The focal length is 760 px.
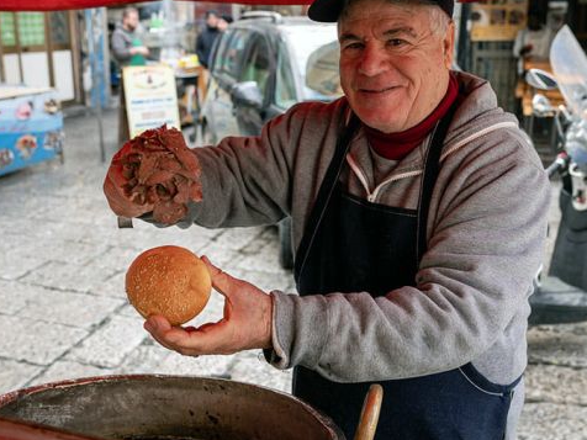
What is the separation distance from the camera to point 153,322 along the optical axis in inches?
58.1

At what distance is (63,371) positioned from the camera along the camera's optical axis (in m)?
4.45

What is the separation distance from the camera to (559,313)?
4570mm

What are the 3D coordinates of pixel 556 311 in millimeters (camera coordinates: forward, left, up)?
(4566, -1562, -541)

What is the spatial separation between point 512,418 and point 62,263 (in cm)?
491

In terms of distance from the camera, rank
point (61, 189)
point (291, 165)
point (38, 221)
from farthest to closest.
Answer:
point (61, 189) > point (38, 221) > point (291, 165)

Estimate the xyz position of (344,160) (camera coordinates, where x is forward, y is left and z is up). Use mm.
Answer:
(2057, -138, 160)

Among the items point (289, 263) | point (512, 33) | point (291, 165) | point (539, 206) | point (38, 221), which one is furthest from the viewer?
point (512, 33)

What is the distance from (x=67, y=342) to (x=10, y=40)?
949cm

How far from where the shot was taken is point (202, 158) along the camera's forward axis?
2172mm

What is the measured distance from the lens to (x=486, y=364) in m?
1.89

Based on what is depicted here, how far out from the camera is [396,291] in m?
1.55

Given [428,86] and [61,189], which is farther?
[61,189]

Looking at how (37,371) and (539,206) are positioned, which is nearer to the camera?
(539,206)

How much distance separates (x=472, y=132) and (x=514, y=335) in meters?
0.52

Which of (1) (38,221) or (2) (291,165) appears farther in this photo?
(1) (38,221)

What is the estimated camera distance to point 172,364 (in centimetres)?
457

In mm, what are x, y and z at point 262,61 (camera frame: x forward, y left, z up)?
(7398, 308, 1557)

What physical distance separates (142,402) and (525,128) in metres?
10.9

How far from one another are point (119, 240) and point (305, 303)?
18.6 feet

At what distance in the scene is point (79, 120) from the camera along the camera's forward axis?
14294 millimetres

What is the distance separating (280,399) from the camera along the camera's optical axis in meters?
1.70

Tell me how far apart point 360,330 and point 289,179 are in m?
0.82
